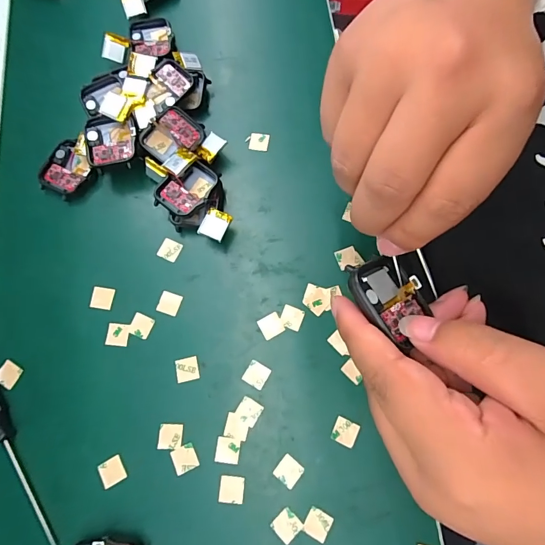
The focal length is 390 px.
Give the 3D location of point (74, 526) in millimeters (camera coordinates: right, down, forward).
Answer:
(-126, 160, 262)

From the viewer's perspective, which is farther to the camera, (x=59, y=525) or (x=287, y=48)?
(x=287, y=48)

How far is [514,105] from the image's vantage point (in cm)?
12.7

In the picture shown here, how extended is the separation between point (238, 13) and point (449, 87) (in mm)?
298

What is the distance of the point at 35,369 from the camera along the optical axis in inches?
11.25

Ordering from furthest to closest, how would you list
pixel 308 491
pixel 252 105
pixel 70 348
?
pixel 252 105, pixel 70 348, pixel 308 491

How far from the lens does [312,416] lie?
0.882 ft

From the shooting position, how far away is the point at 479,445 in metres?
0.133

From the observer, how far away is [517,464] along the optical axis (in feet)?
0.423

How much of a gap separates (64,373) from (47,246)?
3.94 inches

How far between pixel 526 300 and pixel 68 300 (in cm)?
30.8

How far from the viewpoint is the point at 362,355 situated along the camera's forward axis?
0.547ft

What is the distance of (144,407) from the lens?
27.5 cm

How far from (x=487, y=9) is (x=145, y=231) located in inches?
10.03

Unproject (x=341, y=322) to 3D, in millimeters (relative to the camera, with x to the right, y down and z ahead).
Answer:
(32, 22, 180)

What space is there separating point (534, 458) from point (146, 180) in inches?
11.57

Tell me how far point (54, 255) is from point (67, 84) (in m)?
0.158

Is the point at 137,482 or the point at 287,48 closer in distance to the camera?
the point at 137,482

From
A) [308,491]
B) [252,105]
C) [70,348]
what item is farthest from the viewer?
[252,105]

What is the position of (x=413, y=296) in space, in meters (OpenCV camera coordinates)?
(0.071, 0.011, 0.195)

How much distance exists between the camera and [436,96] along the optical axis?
0.130 meters

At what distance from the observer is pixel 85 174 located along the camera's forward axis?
305 mm

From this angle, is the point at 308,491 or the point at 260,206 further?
the point at 260,206
